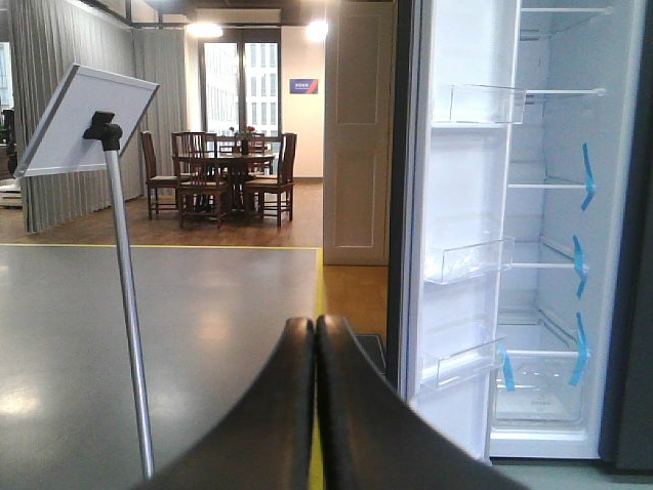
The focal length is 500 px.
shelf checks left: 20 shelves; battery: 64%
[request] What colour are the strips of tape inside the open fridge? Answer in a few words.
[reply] Bright blue
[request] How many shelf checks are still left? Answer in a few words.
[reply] 20 shelves
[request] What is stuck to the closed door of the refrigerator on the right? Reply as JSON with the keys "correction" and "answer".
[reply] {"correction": "The refrigerator on the right is open, not closed.", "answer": "Its shelves and door bins can be seen inside."}
[request] Report the point-to-point distance between pixel <481, 303> and the tilted board seen at <85, 120>.
[reply] roughly 1.11 m
[request] Which is the closer of the two, pixel <498, 412> or the tilted board seen at <85, 120>?
[reply] the tilted board seen at <85, 120>
[request] Depth-wise, how much farther is pixel <555, 175> than pixel <481, 303>?
[reply] roughly 0.45 m
[request] Between pixel <527, 313> and pixel <529, 422>, which is at greater depth?
[reply] pixel <527, 313>
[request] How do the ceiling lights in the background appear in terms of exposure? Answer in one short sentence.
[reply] They look very bright and overexposed.
